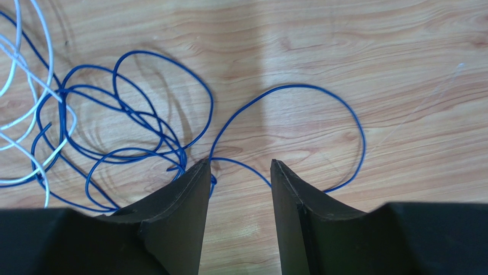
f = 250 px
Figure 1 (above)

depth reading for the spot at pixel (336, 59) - 155 mm
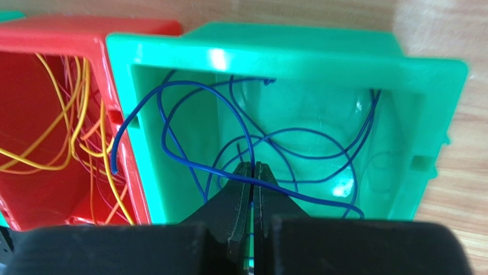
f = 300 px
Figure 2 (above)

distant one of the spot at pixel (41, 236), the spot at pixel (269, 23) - the spot at pixel (269, 23)
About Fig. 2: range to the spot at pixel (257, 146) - 210 mm
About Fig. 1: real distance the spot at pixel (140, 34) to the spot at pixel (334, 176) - 170 mm
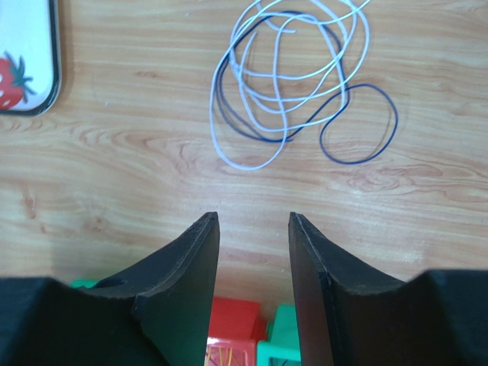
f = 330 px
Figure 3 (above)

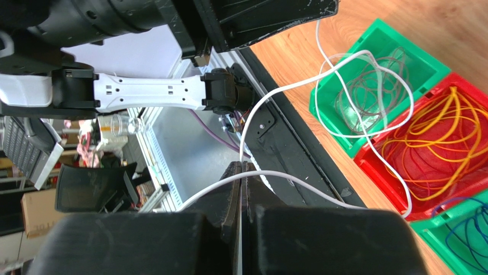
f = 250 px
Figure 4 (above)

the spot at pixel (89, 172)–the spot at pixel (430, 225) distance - 1789 mm
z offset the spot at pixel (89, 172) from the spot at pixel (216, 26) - 1441 mm
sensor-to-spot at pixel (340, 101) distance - 458 mm
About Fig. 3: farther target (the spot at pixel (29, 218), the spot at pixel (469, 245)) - the spot at pixel (29, 218)
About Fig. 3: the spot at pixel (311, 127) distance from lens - 305 mm
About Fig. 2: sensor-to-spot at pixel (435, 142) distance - 95 mm
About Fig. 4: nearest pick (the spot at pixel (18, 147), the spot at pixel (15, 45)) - the spot at pixel (15, 45)
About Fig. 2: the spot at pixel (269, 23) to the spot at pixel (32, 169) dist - 187 mm
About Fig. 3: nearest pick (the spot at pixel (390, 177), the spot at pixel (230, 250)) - the spot at pixel (390, 177)
